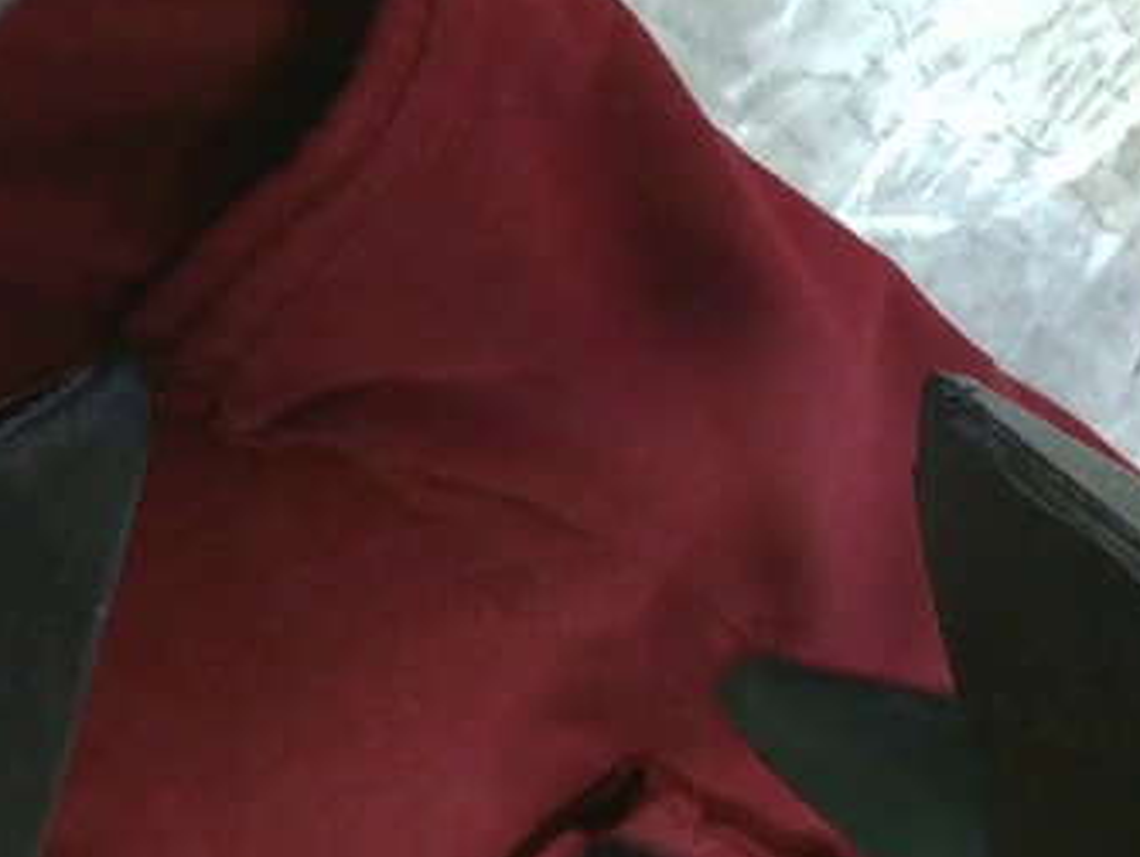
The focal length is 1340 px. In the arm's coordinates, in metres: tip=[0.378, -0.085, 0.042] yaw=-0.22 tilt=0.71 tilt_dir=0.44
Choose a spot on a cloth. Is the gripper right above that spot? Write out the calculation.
Cloth: pixel (534, 431)
Spot straight below the gripper: (448, 326)
Gap right in the image ≈ 0.012 m
Gap up in the image ≈ -0.020 m
Image right, in the arm's axes = (cos(yaw), sin(yaw)) = (cos(-0.22), sin(-0.22)) = (0.976, -0.218)
Image up, in the arm's axes = (-sin(yaw), cos(yaw)) = (0.218, 0.976)
Move = gap right · image right + gap up · image up = 0.012 · (0.976, -0.218) + (-0.020) · (0.218, 0.976) = (0.007, -0.022) m
Goal = tip + move = (0.378, -0.085) + (0.007, -0.022) = (0.385, -0.107) m
Distance to move = √(0.007² + (-0.022)²) = 0.023 m
Lined up (within 0.02 m)? 0.023 ≥ 0.02, so no
